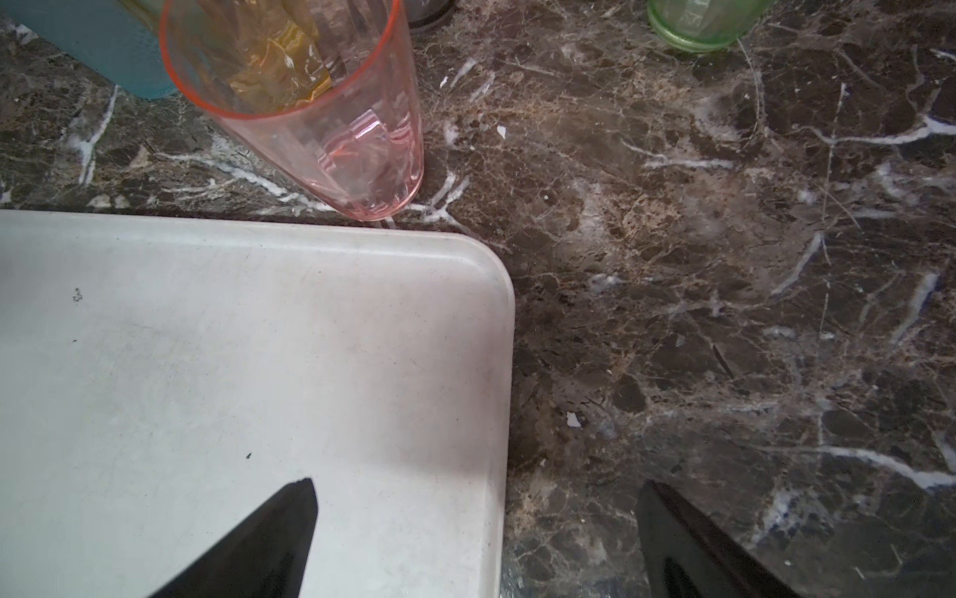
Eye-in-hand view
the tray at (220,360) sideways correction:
Left 13.8 centimetres
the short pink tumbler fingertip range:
12.1 centimetres
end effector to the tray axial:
8.7 centimetres
